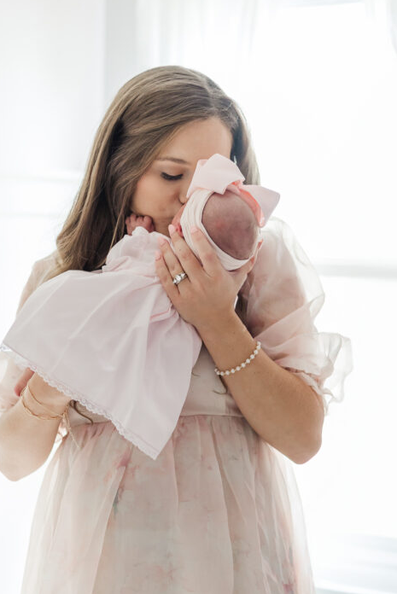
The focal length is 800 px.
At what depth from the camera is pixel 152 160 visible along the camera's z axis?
1.21m

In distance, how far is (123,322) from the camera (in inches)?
41.3

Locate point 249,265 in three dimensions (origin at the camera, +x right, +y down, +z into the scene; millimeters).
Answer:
(72, -44, 1131)

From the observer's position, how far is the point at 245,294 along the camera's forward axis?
1249mm

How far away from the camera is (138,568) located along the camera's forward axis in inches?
41.9

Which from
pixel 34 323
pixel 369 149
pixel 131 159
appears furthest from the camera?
pixel 369 149

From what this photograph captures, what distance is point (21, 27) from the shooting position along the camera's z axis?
202 cm

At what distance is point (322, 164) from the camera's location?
6.58 feet

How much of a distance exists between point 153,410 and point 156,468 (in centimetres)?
14

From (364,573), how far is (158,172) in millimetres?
1282

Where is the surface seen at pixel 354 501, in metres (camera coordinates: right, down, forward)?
(0.40, 0.52, 2.02)

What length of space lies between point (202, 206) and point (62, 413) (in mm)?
365

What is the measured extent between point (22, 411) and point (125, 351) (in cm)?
22

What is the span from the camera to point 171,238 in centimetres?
110

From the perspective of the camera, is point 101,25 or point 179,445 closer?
point 179,445

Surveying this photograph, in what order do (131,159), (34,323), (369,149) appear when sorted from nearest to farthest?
1. (34,323)
2. (131,159)
3. (369,149)

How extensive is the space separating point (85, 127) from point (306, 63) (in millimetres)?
639

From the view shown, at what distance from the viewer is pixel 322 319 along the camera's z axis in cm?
200

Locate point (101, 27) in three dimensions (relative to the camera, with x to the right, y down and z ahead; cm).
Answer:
(-27, -75, 226)

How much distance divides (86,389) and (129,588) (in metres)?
0.28

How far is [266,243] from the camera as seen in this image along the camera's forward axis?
124 centimetres

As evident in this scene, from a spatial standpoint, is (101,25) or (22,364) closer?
(22,364)
